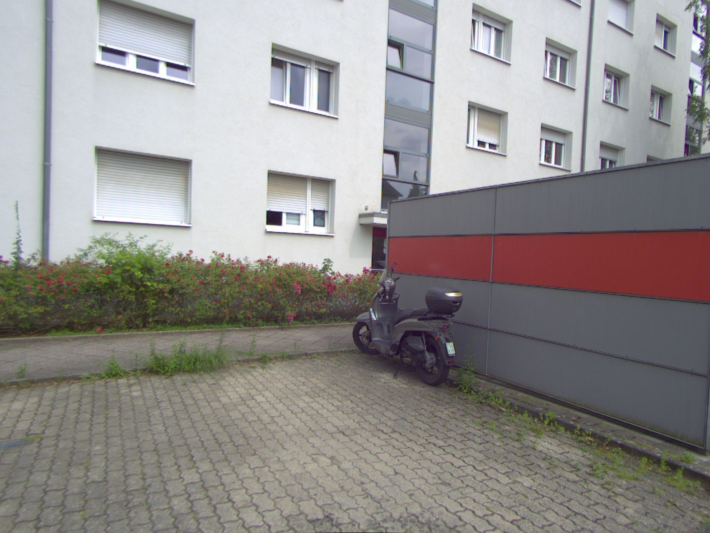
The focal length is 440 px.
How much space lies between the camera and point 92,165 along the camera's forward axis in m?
8.56

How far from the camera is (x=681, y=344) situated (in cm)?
348

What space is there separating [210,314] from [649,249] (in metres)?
7.17

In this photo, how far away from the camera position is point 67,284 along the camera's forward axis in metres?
6.67

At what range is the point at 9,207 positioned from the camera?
7.74 m

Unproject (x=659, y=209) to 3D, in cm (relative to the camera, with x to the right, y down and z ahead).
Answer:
(256, -46, 365)

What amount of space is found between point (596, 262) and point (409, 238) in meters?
2.94

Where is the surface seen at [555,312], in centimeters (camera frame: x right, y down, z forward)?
(206, 46, 445)

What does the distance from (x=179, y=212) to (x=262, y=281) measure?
2.72 m

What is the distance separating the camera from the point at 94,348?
622 centimetres

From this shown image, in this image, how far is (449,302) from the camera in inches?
193

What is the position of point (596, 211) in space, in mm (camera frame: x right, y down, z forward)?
(2272, -495, 4080)

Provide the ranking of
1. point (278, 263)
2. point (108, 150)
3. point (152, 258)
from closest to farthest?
point (152, 258) < point (108, 150) < point (278, 263)

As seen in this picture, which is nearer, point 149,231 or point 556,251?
point 556,251

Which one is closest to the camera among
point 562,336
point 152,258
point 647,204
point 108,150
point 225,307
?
point 647,204

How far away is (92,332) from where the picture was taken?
22.6 ft

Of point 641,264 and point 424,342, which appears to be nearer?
point 641,264

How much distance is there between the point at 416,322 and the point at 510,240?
142 cm

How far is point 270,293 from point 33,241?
430 centimetres

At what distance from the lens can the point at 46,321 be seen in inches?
281

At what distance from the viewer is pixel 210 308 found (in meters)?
7.86

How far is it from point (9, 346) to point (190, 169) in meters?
4.51

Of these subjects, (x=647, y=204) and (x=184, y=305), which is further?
(x=184, y=305)
